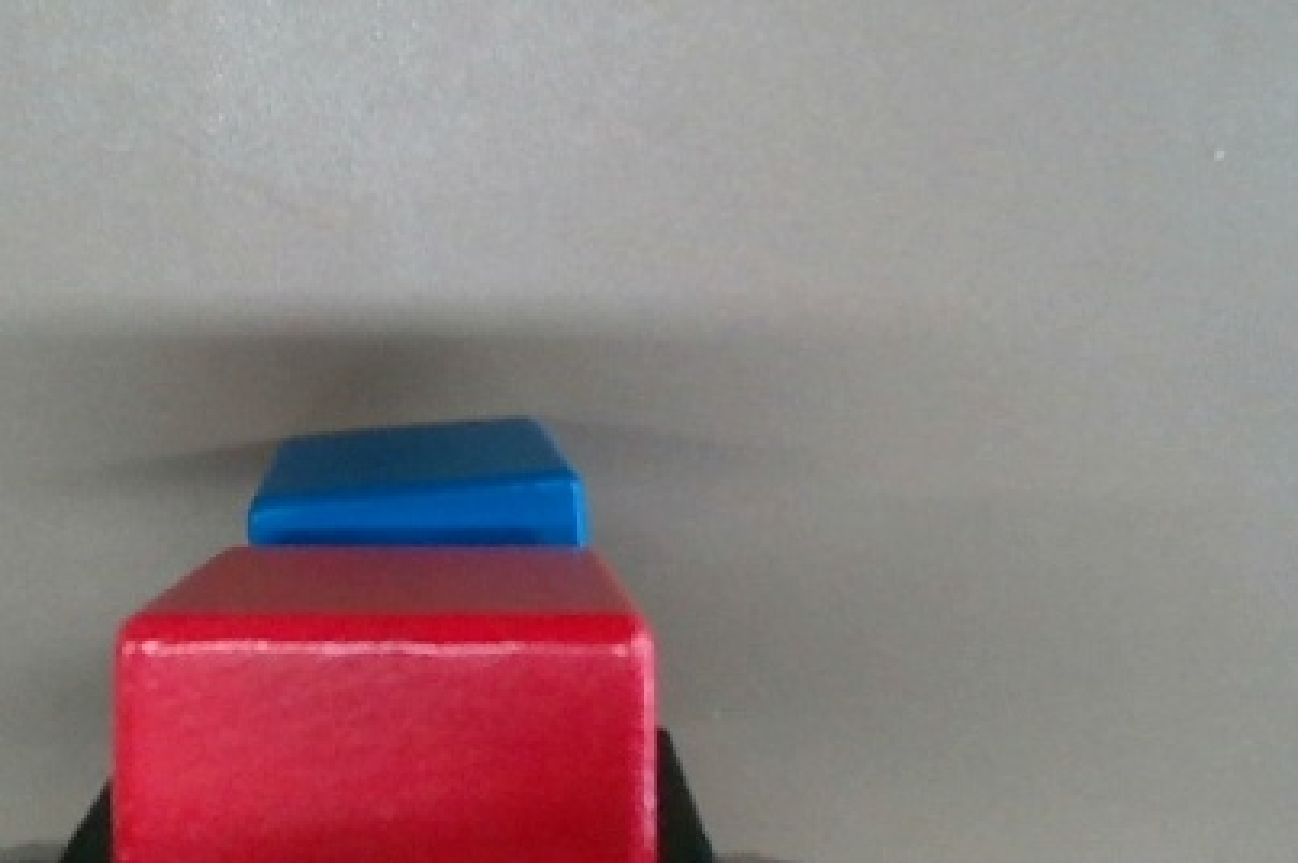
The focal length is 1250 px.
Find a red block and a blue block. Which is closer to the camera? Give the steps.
Red block: pixel (384, 774), depth ≈ 11.9 cm
Blue block: pixel (494, 478), depth ≈ 19.1 cm
Comparison: 11.9 < 19.1
Closer to the camera: red block
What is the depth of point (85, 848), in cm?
12.7
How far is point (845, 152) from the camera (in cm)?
23.1
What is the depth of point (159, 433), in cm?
22.5
